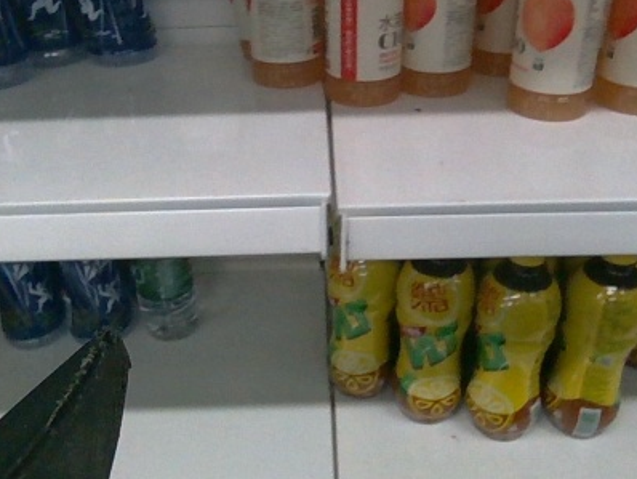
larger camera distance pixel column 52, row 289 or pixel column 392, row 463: pixel column 52, row 289
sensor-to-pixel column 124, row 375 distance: 10 cm
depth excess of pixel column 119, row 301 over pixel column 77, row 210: 31 cm
